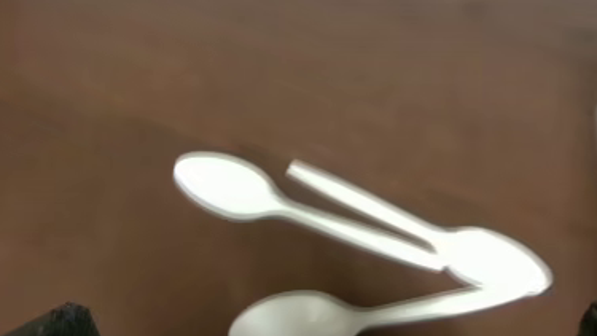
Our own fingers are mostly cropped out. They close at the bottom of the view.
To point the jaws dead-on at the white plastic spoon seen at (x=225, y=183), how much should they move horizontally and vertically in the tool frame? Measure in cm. left by 6.5 cm, down by 8.2 cm
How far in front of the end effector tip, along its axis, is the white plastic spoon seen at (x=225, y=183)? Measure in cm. approx. 20.0 cm
